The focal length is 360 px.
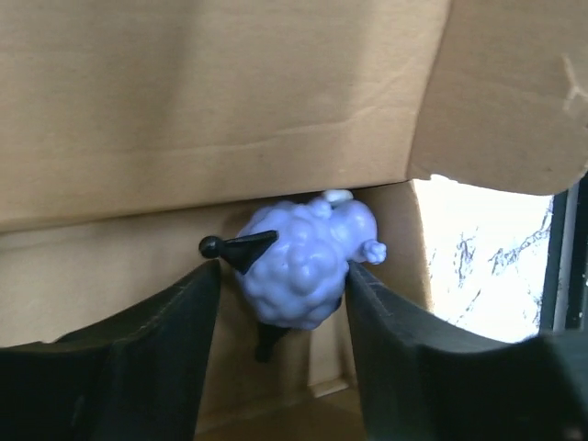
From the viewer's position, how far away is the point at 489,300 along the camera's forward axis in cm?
20.4

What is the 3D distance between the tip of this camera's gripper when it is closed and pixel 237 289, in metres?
0.025

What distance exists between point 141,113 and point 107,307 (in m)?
0.091

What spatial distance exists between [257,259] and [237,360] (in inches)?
2.59

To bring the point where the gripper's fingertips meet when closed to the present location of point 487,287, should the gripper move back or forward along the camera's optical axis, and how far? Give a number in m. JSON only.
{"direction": "forward", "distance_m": 0.054}

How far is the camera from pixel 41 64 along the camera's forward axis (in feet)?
0.255

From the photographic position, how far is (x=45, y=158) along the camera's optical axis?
88 mm

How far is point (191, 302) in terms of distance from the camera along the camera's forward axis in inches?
4.27

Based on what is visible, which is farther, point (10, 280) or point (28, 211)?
point (10, 280)

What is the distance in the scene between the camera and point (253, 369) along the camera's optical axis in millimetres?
163

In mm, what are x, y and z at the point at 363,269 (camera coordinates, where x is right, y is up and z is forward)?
(24, -16, 131)

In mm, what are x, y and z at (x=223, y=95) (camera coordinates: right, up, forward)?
(-19, 34, 94)

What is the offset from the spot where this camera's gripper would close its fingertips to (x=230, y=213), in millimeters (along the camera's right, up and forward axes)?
(-23, 24, 9)

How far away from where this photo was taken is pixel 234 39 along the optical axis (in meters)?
0.087

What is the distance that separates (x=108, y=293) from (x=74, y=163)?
0.237 feet

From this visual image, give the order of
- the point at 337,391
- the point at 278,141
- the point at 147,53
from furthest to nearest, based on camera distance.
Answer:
the point at 337,391, the point at 278,141, the point at 147,53

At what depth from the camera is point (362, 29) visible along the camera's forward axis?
0.096 meters

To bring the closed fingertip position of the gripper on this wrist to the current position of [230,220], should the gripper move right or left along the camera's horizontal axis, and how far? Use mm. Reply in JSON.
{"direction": "left", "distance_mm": 23}

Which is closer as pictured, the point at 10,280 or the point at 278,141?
the point at 278,141

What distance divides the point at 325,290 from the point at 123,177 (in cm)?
7.2

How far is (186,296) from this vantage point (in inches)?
4.16

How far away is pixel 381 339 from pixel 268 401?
0.334ft

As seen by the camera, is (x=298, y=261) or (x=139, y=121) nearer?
(x=139, y=121)

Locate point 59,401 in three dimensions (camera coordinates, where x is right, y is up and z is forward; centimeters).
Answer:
(-3.6, -2.7, 5.4)

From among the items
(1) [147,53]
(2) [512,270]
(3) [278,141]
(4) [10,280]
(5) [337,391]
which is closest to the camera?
(1) [147,53]

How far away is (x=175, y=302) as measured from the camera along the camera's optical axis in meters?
0.099

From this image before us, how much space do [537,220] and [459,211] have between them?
58mm
